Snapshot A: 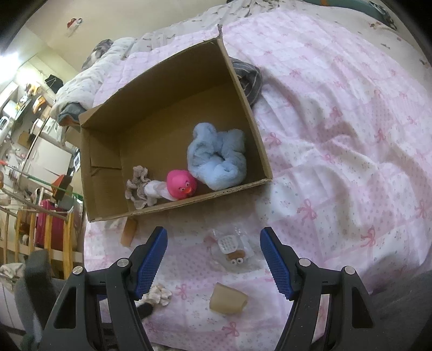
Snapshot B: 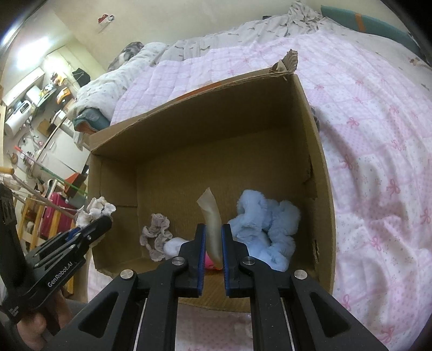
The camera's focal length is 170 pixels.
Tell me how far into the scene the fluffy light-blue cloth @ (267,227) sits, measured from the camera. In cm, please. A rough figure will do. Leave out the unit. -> 16
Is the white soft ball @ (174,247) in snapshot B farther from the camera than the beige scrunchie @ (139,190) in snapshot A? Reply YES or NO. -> NO.
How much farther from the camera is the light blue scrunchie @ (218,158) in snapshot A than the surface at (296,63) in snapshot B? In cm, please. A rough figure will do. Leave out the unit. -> 11
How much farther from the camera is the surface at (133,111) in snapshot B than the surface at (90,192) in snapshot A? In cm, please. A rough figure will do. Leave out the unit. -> 26
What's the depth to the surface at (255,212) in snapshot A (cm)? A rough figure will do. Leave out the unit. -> 19
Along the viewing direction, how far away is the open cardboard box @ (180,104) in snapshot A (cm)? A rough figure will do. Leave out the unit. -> 27
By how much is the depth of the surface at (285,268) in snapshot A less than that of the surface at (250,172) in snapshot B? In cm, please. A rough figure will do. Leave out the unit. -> 14
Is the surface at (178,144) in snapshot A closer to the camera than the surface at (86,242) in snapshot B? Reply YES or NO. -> NO.
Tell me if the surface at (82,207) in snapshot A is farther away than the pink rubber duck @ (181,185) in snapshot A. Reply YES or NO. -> YES.
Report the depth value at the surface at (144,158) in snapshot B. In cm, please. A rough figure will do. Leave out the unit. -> 26
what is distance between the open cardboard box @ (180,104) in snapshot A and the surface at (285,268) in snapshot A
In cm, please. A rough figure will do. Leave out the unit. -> 29
